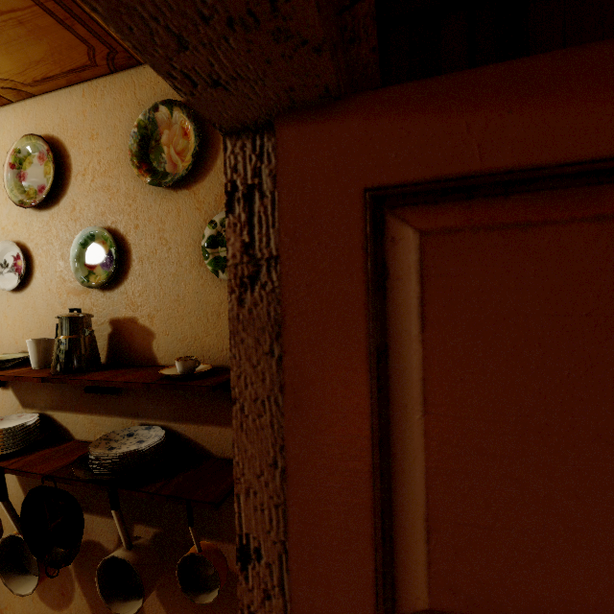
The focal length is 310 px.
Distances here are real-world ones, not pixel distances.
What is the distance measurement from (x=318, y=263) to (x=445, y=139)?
249 mm

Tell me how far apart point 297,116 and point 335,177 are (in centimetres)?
12

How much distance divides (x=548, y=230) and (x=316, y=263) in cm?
31

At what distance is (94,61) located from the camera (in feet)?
4.53

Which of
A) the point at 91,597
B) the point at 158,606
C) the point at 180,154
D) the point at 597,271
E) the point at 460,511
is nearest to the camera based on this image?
the point at 597,271

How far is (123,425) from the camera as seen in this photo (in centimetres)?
147

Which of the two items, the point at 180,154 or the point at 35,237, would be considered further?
the point at 35,237

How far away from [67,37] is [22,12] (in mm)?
138

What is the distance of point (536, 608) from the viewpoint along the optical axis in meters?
0.41

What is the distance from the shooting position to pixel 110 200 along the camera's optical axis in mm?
1470

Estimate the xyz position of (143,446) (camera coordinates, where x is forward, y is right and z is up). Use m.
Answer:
(1.24, -0.66, -0.56)

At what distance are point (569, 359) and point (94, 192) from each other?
6.13 ft

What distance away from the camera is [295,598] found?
1.66 ft

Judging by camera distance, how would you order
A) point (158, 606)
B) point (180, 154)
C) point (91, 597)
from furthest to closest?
point (91, 597)
point (158, 606)
point (180, 154)

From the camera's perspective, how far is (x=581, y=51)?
39 centimetres

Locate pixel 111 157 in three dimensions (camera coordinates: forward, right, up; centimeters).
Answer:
(146, -93, 71)

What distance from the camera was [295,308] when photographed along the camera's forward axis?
1.63 feet

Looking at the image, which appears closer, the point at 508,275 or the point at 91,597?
the point at 508,275

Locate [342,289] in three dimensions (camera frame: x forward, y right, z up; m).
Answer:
(0.47, 0.06, 0.03)

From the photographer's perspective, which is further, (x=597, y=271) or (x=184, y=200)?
(x=184, y=200)

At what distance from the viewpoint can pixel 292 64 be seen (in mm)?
399

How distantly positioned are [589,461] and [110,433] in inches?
63.2

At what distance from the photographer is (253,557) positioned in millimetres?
561
